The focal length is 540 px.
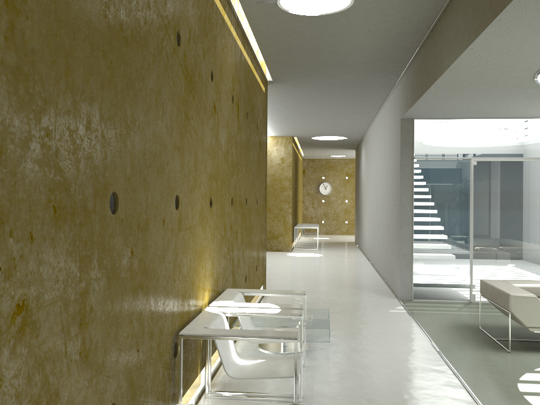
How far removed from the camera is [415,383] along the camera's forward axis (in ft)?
14.4

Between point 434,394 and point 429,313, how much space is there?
309 centimetres

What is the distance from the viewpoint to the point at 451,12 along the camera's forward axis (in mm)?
4906

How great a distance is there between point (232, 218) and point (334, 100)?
519 cm

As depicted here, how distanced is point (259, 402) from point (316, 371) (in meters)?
0.87

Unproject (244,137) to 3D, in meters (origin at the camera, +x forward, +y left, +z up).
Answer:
(6.05, 0.29, 0.73)

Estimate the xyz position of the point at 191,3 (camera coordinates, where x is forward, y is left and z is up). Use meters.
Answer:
(3.60, 0.52, 1.33)

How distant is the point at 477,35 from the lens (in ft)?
13.3

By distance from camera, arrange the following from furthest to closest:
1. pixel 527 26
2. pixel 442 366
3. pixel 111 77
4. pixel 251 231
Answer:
pixel 251 231
pixel 442 366
pixel 527 26
pixel 111 77

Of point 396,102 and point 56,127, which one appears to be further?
point 396,102

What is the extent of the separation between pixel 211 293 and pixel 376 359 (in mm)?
1769

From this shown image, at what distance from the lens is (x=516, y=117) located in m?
7.87

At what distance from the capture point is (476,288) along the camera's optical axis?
26.1ft

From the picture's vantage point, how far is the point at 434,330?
6.17m

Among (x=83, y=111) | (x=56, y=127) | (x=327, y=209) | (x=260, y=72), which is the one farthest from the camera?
(x=327, y=209)

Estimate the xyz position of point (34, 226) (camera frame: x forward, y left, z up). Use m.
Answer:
(1.66, 0.73, -0.07)

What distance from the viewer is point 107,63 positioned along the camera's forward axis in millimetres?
2203

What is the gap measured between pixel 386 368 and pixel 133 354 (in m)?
2.88

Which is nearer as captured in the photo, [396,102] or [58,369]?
[58,369]

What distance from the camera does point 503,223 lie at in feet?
26.0

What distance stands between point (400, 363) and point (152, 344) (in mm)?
2844

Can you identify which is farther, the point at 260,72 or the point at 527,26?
the point at 260,72

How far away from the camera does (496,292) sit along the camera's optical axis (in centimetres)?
566
